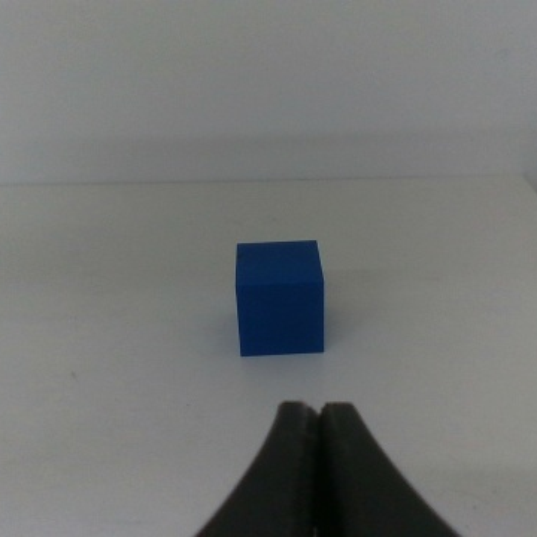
| range to the blue cube | 378 mm |
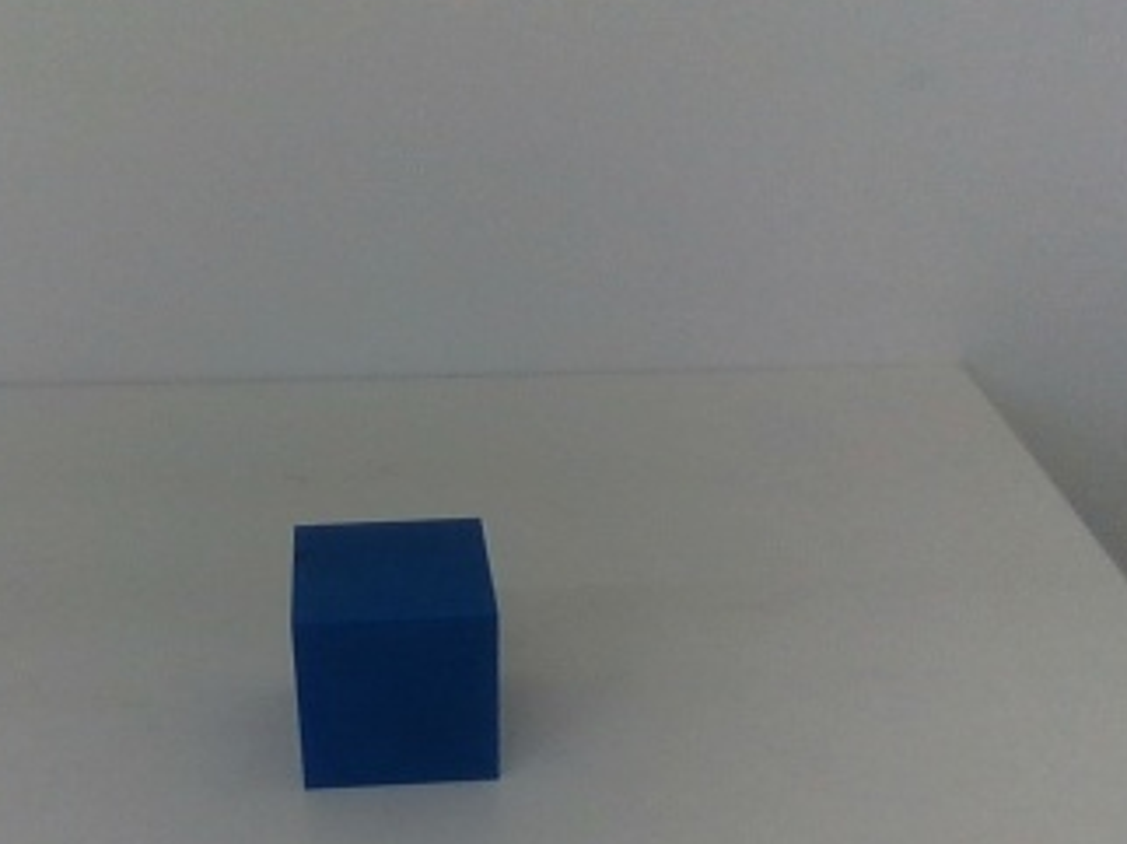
| range to the blue cube | 379 mm |
